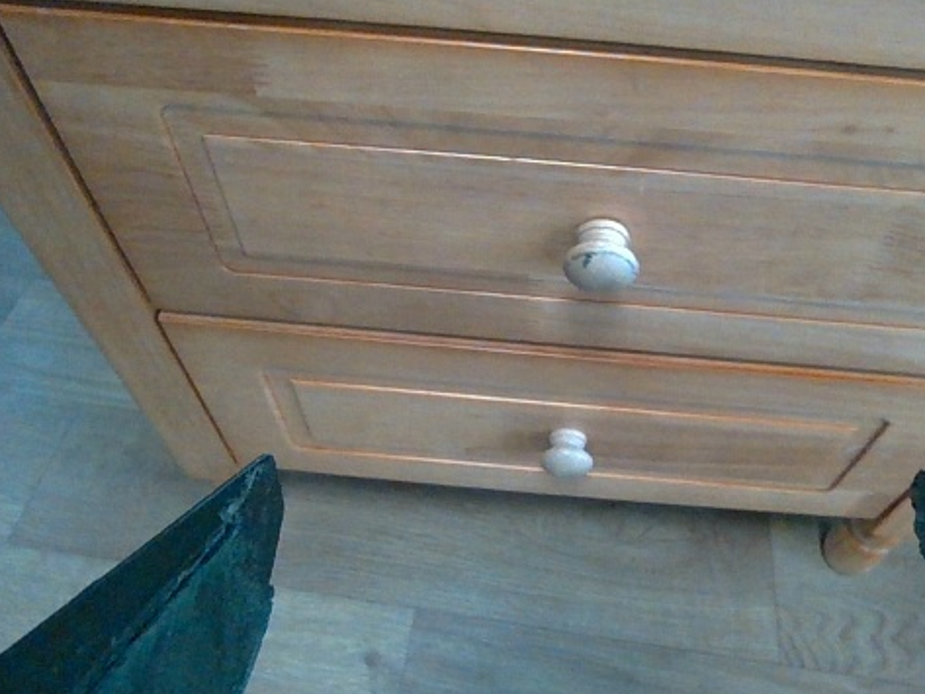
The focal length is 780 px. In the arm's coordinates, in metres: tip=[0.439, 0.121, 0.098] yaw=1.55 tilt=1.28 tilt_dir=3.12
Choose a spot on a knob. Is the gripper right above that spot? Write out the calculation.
Knob: at (603, 262)
Where the gripper would land: below the image
Offset right in the image: about 0.018 m
Offset up in the image: about 0.133 m
Image right, in the arm's axes = (cos(yaw), sin(yaw)) = (cos(1.55), sin(1.55)) = (0.021, 1.000)
Image up, in the arm's axes = (-sin(yaw), cos(yaw)) = (-1.000, 0.021)
Move = offset right * image right + offset up * image up = 0.018 * (0.021, 1.000) + 0.133 * (-1.000, 0.021) = (-0.133, 0.021) m
Target = tip + move = (0.439, 0.121) + (-0.133, 0.021) = (0.306, 0.142) m
Distance to move = sqrt((-0.133)^2 + 0.021^2) = 0.135 m
Lined up (within 0.02 m)? 0.135 >= 0.02, so no
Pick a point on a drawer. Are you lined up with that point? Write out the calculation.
Drawer: at (394, 407)
Where the gripper would land: below the image
Offset right in the image: about -0.071 m
Offset up in the image: about 0.169 m
Image right, in the arm's axes = (cos(yaw), sin(yaw)) = (cos(1.55), sin(1.55)) = (0.021, 1.000)
Image up, in the arm's axes = (-sin(yaw), cos(yaw)) = (-1.000, 0.021)
Move = offset right * image right + offset up * image up = -0.071 * (0.021, 1.000) + 0.169 * (-1.000, 0.021) = (-0.170, -0.067) m
Target = tip + move = (0.439, 0.121) + (-0.170, -0.067) = (0.269, 0.054) m
Distance to move = sqrt((-0.170)^2 + (-0.067)^2) = 0.183 m
Lined up (within 0.02 m)? 0.183 >= 0.02, so no
